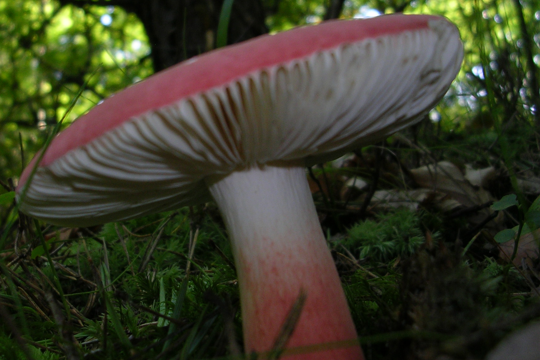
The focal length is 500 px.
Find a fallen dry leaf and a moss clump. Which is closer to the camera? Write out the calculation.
Fallen dry leaf: at (451, 184), depth: about 21.2 cm
Moss clump: at (385, 235), depth: about 17.8 cm
Depths: 17.8 < 21.2
Closer to the camera: moss clump
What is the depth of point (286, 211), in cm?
14.1
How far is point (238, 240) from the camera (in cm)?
14.2
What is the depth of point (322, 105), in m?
0.12
